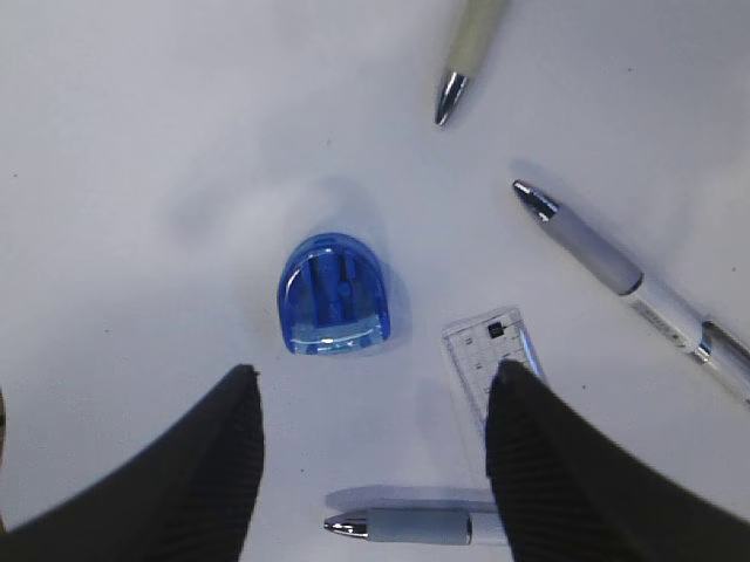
A tight bounding box around the grey pen @ (696, 336) must grow to also include the beige pen @ (481, 20). Which side edge has to be pushed outward, the right or left one?
[A] left
[B] right
Answer:
[A] left
To centre the grey pen @ (696, 336) in the next shot, should the wrist yaw left or right?
[A] right
[B] left
Answer:
[A] right
After mirroring the image horizontally, which of the two has the larger x coordinate, the beige pen @ (481, 20) or the blue pencil sharpener @ (332, 289)?
[A] the beige pen
[B] the blue pencil sharpener
Answer:
[B] the blue pencil sharpener
